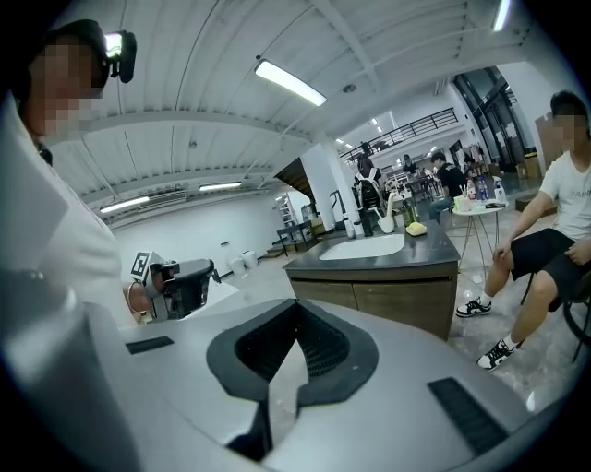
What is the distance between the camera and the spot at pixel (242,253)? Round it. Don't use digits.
four hundred sixty-one centimetres
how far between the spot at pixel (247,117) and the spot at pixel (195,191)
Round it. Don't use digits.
two hundred ninety-two centimetres
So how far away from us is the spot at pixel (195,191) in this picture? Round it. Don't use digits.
three hundred fifty-eight centimetres
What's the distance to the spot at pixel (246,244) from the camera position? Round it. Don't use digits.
four hundred seventy-three centimetres
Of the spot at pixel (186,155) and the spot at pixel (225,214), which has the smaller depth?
the spot at pixel (186,155)
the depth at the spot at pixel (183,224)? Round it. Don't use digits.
three hundred forty-nine centimetres
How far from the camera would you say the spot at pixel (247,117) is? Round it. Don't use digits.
one hundred eighty-nine centimetres
